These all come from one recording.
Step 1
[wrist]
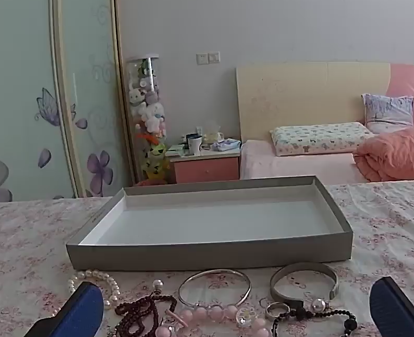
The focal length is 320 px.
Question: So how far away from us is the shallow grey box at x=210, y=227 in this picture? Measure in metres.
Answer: 0.44

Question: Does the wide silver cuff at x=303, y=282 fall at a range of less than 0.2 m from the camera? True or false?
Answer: False

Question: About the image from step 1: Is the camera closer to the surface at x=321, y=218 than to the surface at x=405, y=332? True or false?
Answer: False

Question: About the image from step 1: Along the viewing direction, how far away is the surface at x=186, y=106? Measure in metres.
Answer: 2.45

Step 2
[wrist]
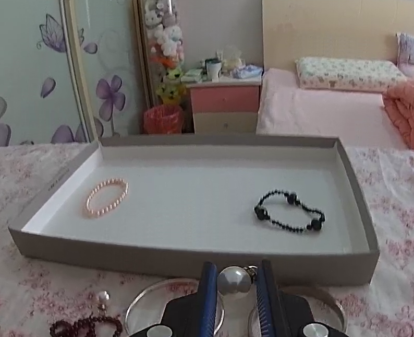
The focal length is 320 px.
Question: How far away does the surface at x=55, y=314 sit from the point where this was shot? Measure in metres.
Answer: 0.22

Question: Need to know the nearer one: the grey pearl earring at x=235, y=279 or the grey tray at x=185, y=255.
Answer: grey pearl earring

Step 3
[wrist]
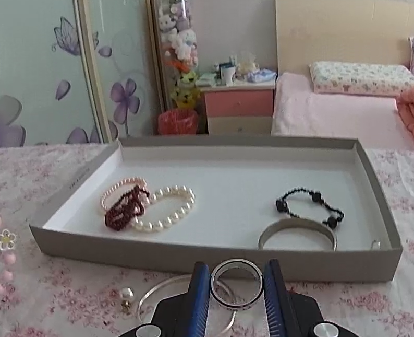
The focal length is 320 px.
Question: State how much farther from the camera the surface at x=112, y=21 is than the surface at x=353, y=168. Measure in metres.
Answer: 1.36

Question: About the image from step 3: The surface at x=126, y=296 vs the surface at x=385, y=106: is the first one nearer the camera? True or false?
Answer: True

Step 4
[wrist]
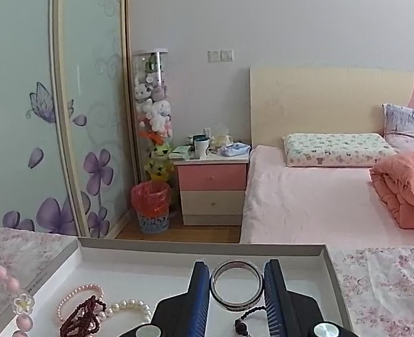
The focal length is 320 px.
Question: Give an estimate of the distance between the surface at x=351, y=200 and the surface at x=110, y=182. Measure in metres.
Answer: 1.48

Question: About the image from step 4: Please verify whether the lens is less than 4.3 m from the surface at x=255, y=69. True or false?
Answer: True

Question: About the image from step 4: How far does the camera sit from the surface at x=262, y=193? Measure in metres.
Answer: 1.46

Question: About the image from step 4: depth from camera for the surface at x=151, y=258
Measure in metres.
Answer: 0.40

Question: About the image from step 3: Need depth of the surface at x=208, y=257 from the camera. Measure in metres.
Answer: 0.23

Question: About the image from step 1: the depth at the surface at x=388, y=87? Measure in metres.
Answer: 2.14

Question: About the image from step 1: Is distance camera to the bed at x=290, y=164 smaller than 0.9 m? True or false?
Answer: False

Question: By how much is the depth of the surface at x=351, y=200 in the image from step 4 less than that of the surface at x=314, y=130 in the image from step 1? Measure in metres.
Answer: 0.80

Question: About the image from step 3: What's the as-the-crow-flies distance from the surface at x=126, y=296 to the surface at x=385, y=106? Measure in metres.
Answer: 1.64

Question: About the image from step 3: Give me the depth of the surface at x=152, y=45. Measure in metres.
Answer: 2.26

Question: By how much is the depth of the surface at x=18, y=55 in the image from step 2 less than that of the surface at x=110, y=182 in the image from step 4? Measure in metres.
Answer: 0.92

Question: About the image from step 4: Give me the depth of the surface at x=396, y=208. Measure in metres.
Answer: 1.12

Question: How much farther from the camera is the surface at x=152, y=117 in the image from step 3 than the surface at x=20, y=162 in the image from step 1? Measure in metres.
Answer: 1.05

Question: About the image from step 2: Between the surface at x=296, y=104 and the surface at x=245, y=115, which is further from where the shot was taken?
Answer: surface at x=245, y=115

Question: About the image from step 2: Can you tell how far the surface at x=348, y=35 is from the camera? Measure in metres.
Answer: 1.90

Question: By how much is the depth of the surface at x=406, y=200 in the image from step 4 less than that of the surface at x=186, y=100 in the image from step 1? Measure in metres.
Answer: 1.40

